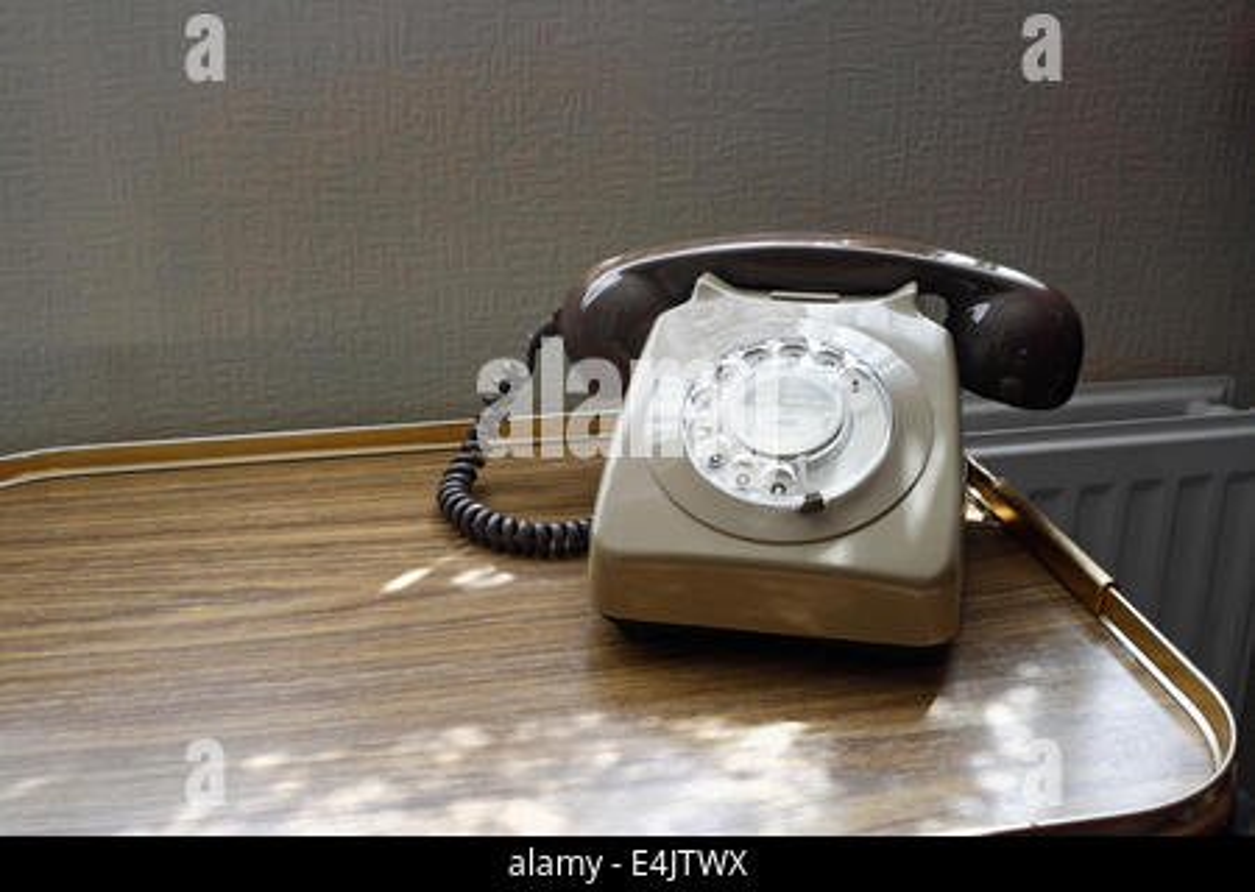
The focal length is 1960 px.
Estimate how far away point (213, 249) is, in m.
0.977
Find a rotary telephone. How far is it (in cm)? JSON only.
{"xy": [790, 430], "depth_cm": 81.4}
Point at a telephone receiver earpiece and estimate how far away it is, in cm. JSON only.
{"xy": [977, 296], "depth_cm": 85.8}
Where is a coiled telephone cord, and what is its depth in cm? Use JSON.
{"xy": [495, 519], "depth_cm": 88.9}
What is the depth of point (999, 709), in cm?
76.5
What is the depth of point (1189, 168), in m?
1.095
